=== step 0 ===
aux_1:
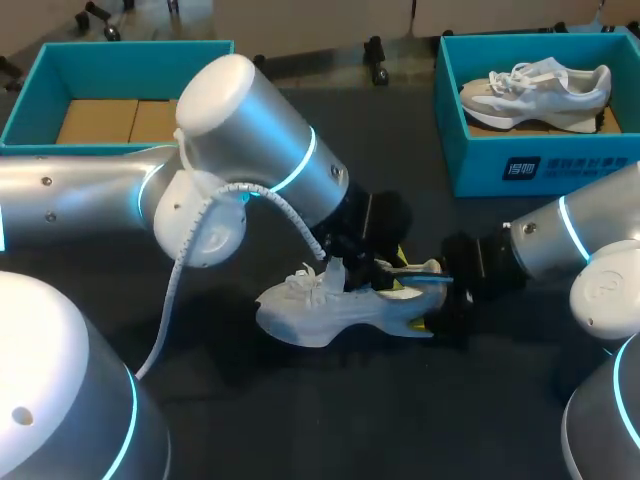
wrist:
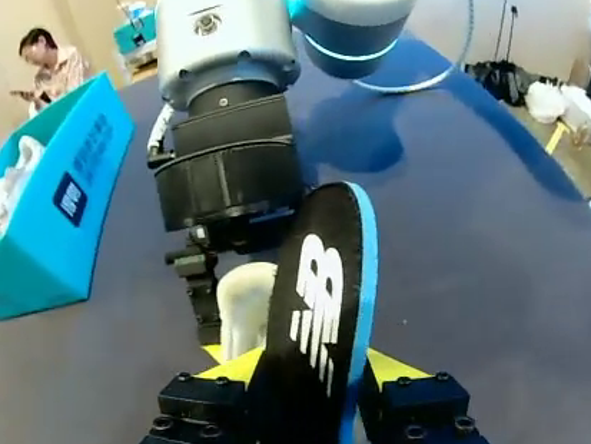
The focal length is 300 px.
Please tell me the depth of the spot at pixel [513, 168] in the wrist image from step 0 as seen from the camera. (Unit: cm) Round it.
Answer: Along the camera's viewing axis, the spot at pixel [513, 168] in the wrist image from step 0 is 31 cm out.
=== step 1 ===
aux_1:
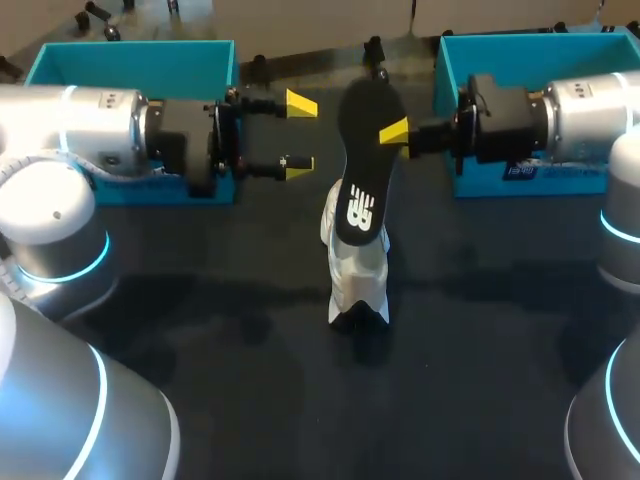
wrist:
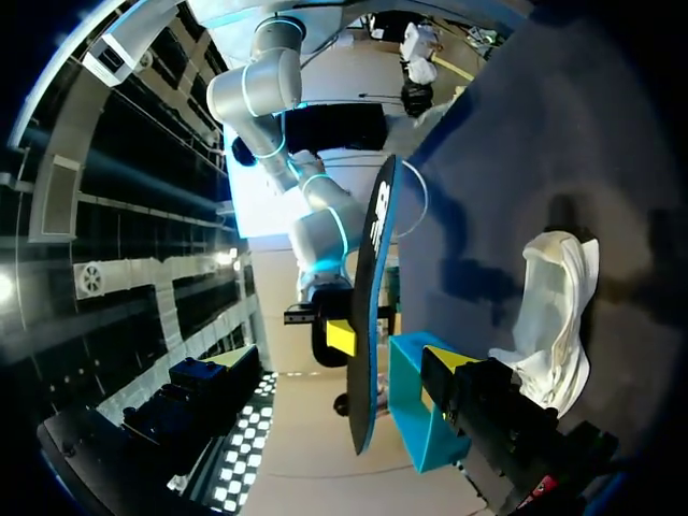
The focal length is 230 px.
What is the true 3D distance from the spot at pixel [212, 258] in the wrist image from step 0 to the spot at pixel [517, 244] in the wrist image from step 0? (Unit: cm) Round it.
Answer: The real-world distance between the spot at pixel [212, 258] in the wrist image from step 0 and the spot at pixel [517, 244] in the wrist image from step 0 is approximately 29 cm.
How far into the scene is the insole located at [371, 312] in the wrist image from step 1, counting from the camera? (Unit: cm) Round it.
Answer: Looking through the camera, the insole located at [371, 312] in the wrist image from step 1 is about 14 cm away.
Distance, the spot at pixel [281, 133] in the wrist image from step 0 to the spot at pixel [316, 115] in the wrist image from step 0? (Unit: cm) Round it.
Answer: The distance separating the spot at pixel [281, 133] in the wrist image from step 0 and the spot at pixel [316, 115] in the wrist image from step 0 is roughly 29 cm.
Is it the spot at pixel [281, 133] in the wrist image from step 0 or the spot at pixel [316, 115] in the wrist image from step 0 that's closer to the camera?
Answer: Comparing how far the spot at pixel [281, 133] in the wrist image from step 0 and the spot at pixel [316, 115] in the wrist image from step 0 are from the camera, the nearer is the spot at pixel [281, 133] in the wrist image from step 0.
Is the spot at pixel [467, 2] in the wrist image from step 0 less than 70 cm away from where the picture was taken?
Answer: no
